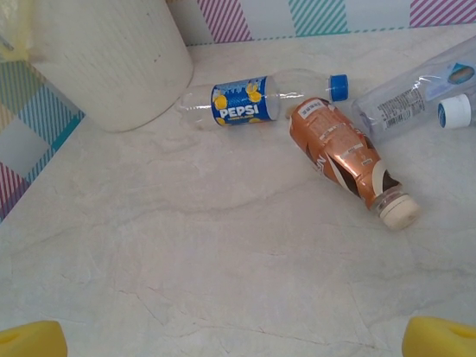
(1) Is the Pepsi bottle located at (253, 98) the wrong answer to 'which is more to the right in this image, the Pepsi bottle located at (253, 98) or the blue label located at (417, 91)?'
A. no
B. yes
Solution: B.
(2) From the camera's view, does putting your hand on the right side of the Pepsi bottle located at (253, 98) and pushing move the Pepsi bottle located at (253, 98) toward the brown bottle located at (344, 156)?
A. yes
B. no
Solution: B.
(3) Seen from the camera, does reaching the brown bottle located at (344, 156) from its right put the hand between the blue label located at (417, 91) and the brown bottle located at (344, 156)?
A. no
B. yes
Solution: B.
